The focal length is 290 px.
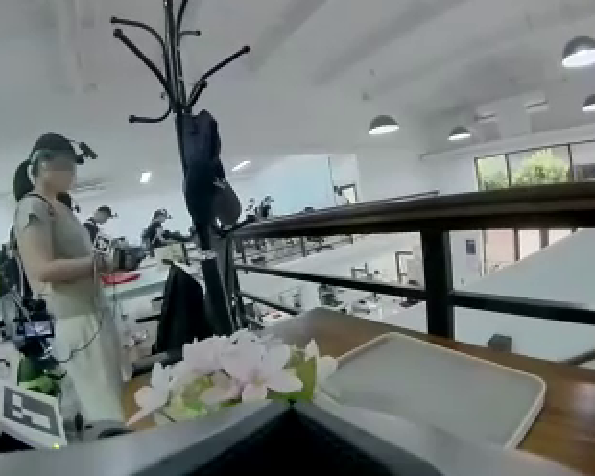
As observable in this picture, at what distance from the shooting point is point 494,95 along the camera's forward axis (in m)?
4.417

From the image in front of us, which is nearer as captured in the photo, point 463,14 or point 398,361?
point 398,361

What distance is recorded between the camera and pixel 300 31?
355.8 cm

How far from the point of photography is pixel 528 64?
3.619 metres

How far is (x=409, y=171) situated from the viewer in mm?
5981

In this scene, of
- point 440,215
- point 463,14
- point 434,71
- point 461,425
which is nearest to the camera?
point 461,425

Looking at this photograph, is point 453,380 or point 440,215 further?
point 440,215

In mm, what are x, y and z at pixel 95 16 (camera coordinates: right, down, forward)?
(-2030, -2317, 2211)

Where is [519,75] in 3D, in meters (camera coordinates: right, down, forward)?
(3.687, -2.759, 3.882)

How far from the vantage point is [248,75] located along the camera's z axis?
4.271 metres

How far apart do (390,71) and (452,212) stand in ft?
16.661

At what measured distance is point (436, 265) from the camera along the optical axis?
0.637 metres

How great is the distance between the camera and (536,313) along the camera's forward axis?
0.470 metres

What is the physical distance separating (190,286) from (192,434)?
117.1 centimetres

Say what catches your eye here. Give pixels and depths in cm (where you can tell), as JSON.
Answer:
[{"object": "person", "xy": [62, 267]}, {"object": "flowers", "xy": [227, 371]}, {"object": "tray", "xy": [436, 382], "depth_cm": 38.2}]

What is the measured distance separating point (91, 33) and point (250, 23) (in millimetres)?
1891

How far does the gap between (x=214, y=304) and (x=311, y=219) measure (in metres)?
0.446

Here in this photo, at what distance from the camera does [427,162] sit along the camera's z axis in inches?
236.54
